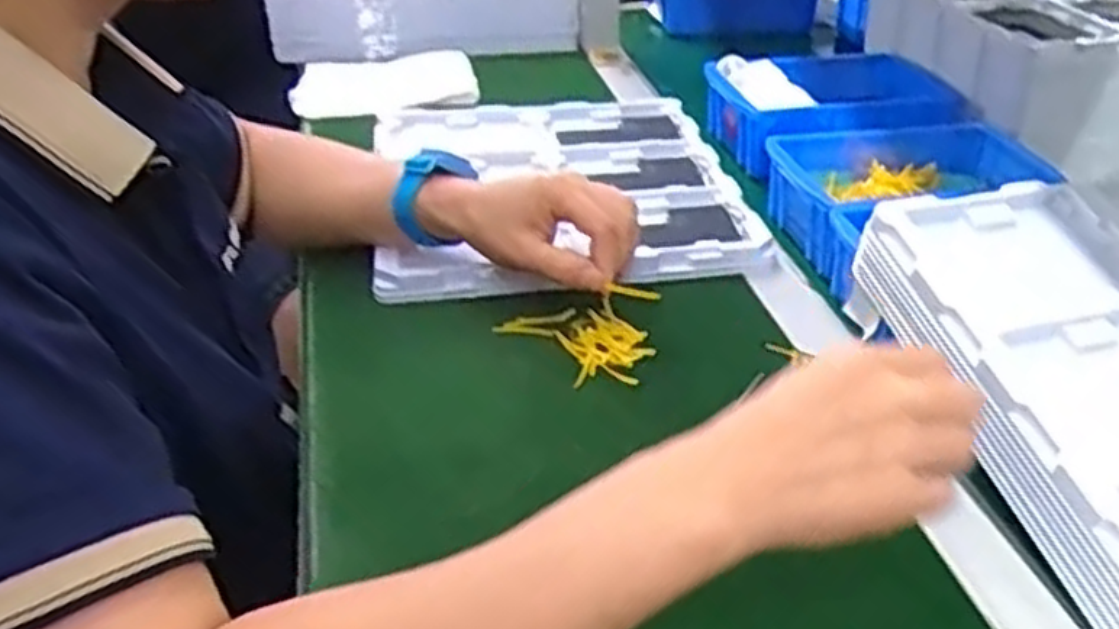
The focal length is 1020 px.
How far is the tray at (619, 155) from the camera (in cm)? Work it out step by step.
Edge pixels: (373, 257), (770, 231)
Physical size: about 32.3 cm
Size in the image = sqrt((770 - 373)^2 + (257 - 231)^2) = 398 px
Distance = focal length * physical size / size in the image = 1020 * 32.3 / 398 = 82.8 cm
